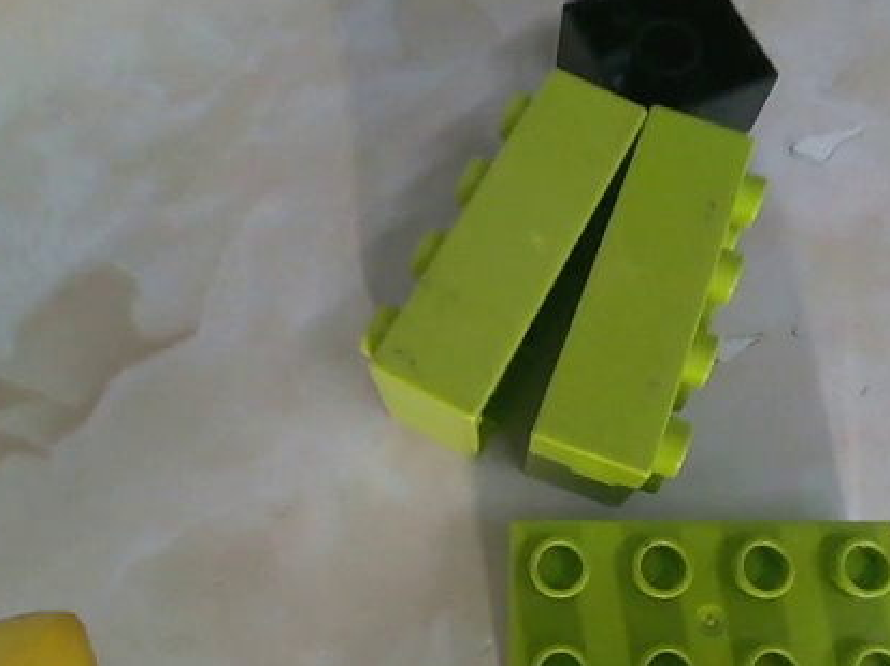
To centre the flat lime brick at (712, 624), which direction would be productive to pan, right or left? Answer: right
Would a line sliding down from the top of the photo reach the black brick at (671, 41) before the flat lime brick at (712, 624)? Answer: yes
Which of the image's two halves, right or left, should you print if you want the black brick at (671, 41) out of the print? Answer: left
